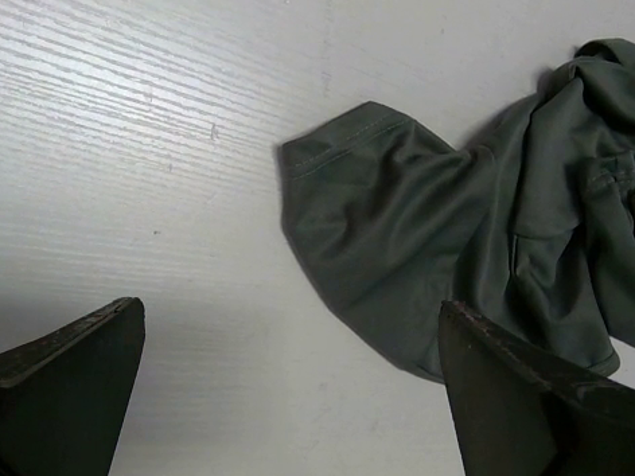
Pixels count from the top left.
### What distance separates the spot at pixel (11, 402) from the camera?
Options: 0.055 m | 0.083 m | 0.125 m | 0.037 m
0.083 m

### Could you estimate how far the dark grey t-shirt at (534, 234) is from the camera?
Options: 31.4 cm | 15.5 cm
31.4 cm

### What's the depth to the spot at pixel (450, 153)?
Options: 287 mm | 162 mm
287 mm

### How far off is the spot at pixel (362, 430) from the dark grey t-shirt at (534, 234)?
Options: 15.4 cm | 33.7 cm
15.4 cm

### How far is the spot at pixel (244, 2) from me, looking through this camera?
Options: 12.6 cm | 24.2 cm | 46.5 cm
24.2 cm

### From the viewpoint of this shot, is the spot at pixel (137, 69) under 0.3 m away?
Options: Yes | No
Yes

